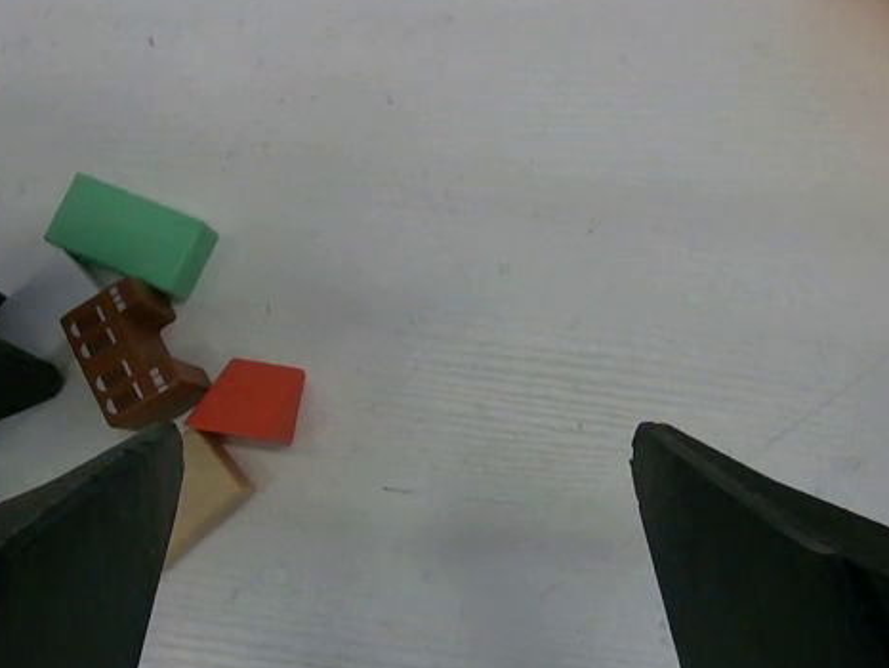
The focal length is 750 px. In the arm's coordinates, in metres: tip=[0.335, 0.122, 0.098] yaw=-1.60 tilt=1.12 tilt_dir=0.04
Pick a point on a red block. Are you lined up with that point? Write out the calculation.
Red block: pixel (250, 401)
Spot straight below the gripper: (460, 464)
Error right in the image ~ -0.069 m
Error up in the image ~ 0.020 m
Image right, in the arm's axes = (cos(yaw), sin(yaw)) = (cos(-1.60), sin(-1.60)) = (-0.029, -1.000)
Image up, in the arm's axes = (-sin(yaw), cos(yaw)) = (1.000, -0.029)
Move = error right * image right + error up * image up = -0.069 * (-0.029, -1.000) + 0.020 * (1.000, -0.029) = (0.022, 0.068) m
Goal = tip + move = (0.335, 0.122) + (0.022, 0.068) = (0.357, 0.190) m
Length of the move = sqrt(0.022**2 + 0.068**2) = 0.071 m
Lined up (within 0.02 m)? 0.071 >= 0.02, so no
